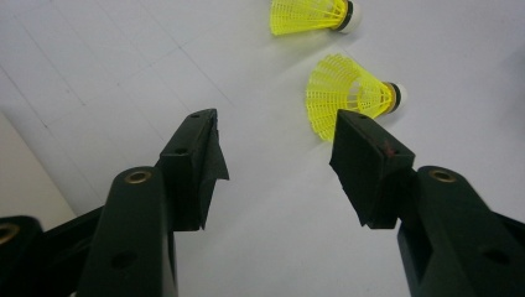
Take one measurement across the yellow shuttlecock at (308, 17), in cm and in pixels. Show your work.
Physical size ~ 8.2 cm
Opposite edges: (270, 17), (360, 17)
Size in the image = 360 - 270 = 90 px
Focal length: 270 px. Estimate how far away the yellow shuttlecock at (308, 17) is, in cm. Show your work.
Depth = focal length * physical size / size in the image = 270 * 8.2 / 90 = 24.6 cm
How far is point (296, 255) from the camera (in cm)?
19.4
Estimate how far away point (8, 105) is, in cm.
20.1
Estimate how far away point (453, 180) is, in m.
0.073
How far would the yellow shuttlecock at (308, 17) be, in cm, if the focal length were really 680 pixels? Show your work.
Depth = focal length * physical size / size in the image = 680 * 8.2 / 90 = 62.0 cm
